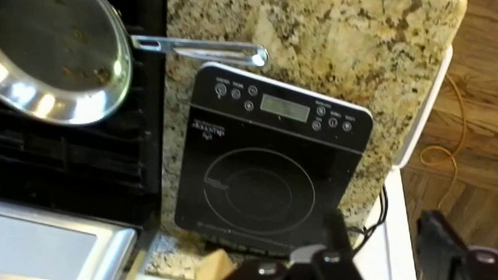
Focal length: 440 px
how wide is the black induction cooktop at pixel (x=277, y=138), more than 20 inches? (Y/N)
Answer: N
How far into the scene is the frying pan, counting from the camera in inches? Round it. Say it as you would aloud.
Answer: Twenty-six inches
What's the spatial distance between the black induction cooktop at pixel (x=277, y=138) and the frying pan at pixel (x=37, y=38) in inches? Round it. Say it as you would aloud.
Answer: Fifteen inches
